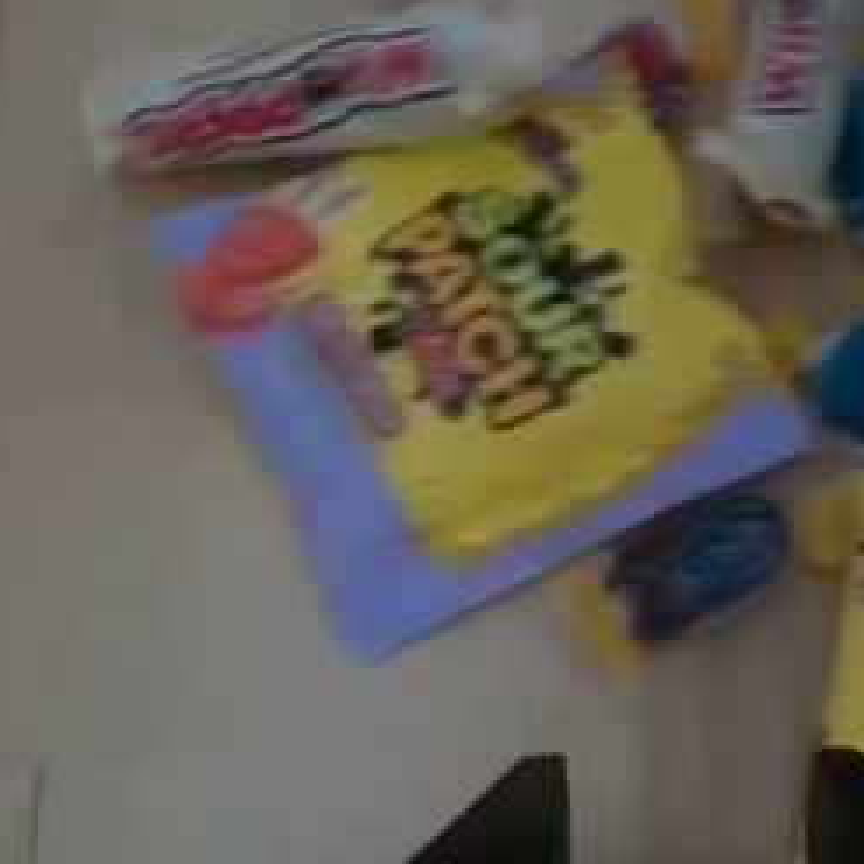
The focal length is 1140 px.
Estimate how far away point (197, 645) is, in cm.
17.6
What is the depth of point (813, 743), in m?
0.178
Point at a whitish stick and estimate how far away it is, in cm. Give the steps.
Pixel: (313, 96)
Opposite edges: (95, 139), (540, 47)
Size in pixels = sqrt((540 - 95)**2 + (139 - 47)**2) = 454 px
True size ~ 7.6 cm
Depth = focal length * true size / size in pixels = 1140 * 7.6 / 454 = 19.1 cm
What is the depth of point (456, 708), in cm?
17.6
